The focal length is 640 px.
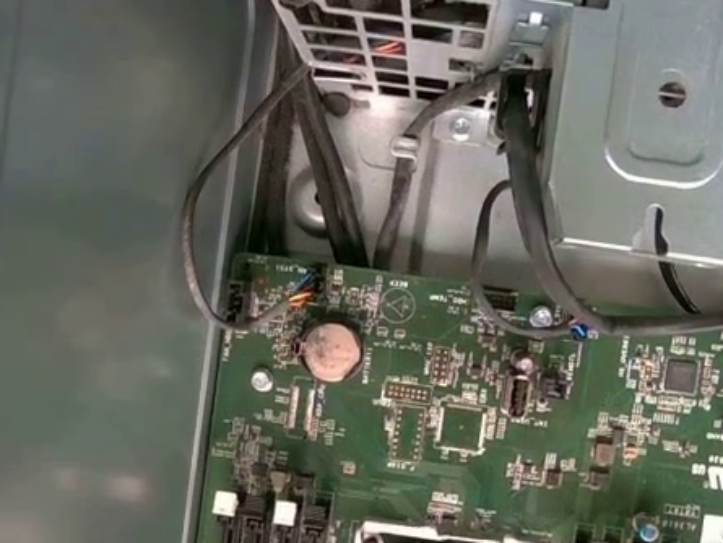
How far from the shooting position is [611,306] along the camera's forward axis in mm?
220

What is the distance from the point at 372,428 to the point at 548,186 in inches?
4.64

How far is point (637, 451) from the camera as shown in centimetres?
21.5

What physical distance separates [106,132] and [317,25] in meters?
0.068

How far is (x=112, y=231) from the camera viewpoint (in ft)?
0.505

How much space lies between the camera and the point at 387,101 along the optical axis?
24.3 centimetres

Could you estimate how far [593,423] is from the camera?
0.217 m

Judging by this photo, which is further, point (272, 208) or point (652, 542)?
point (272, 208)

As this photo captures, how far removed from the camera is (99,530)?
0.164m

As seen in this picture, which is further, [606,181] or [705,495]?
[705,495]

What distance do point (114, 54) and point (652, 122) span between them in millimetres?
118

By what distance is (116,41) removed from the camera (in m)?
0.146

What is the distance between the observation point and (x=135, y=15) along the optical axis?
15.4cm

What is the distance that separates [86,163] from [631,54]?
4.69 inches

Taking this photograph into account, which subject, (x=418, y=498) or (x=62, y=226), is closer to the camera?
(x=62, y=226)

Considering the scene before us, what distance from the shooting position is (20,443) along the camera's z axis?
12.6 cm

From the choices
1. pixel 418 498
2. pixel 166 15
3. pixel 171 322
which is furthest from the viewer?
pixel 418 498

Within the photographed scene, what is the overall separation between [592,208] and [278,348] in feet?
0.421

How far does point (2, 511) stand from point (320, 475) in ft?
0.394

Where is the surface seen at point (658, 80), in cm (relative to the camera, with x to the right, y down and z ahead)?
(6.6, -4.2, 14.0)

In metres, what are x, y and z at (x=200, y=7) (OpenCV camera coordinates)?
(-0.045, -0.074, 0.190)

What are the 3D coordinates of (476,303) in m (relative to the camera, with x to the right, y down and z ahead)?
(0.040, 0.011, 0.221)

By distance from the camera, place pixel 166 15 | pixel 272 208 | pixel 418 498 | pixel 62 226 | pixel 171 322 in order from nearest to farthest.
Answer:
pixel 62 226
pixel 166 15
pixel 171 322
pixel 418 498
pixel 272 208
